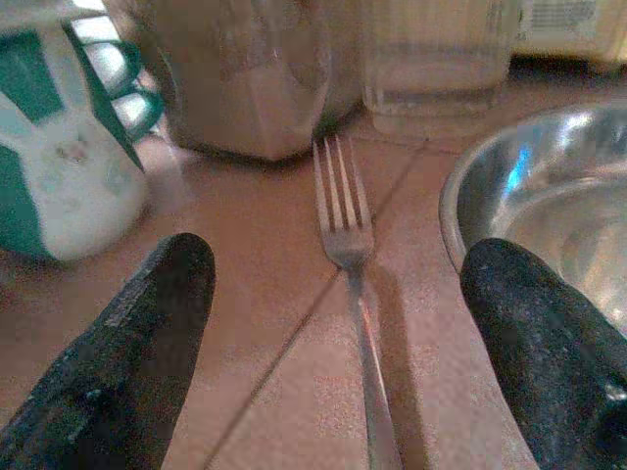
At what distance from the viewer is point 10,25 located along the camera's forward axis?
5.35 inches

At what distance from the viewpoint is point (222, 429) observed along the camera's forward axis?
12.8 cm

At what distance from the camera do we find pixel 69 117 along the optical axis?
0.521 ft

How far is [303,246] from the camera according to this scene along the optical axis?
0.185 meters

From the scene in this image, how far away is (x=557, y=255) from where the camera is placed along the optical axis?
15.0 cm

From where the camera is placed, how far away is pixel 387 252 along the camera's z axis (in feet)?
0.564

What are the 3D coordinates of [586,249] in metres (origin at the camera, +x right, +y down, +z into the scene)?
(0.102, 0.006, 0.149)

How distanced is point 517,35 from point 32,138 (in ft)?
0.829

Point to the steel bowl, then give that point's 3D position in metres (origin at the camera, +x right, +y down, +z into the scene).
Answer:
(550,211), at (0.097, -0.010, 0.163)

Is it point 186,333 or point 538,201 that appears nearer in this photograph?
point 186,333

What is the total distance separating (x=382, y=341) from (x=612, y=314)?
77 mm

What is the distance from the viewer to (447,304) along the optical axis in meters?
0.146

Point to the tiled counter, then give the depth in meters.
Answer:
(283, 322), 0.155 meters

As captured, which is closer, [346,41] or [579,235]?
[579,235]

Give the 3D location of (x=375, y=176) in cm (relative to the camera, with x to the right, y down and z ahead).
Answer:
(3.2, -3.1, 21.4)

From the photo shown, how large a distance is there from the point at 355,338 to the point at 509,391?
7.1 centimetres

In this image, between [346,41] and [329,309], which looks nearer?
[329,309]

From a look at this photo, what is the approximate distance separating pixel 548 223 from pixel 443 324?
0.064 metres

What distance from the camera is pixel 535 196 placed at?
16.8 cm
